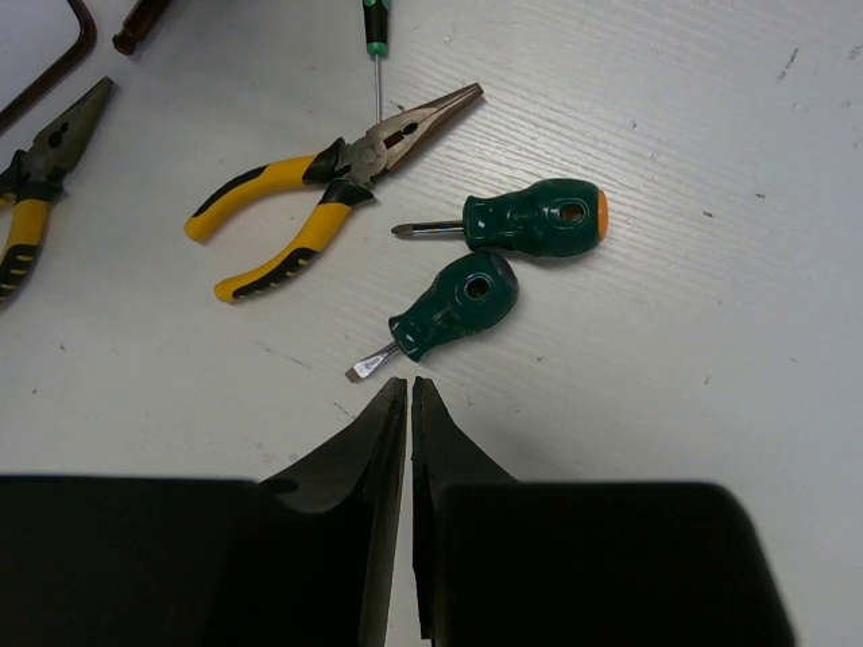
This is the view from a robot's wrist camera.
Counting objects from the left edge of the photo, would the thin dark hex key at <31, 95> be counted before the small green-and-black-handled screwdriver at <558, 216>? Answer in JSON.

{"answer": "yes"}

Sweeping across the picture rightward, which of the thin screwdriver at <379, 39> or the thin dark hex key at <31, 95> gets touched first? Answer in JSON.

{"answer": "the thin dark hex key"}

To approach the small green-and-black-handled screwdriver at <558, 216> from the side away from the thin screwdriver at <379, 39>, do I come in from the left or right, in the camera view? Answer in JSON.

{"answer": "right"}

